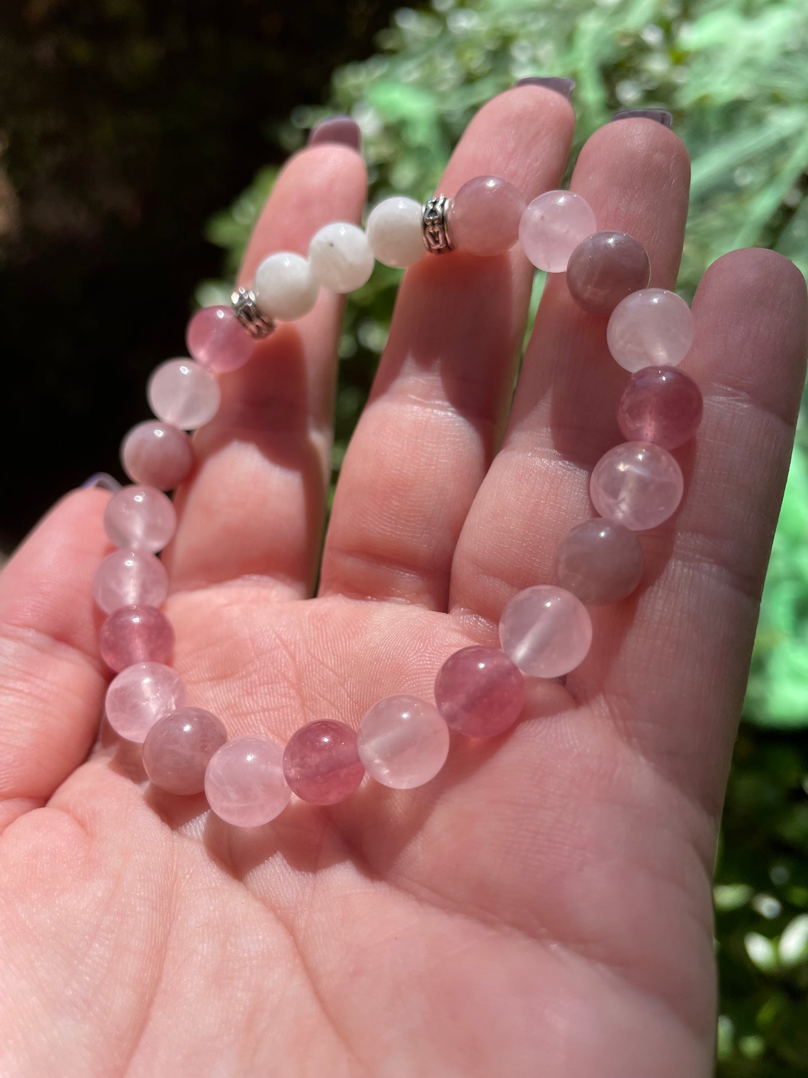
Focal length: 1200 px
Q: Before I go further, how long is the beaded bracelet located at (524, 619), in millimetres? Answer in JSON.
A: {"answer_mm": 67}
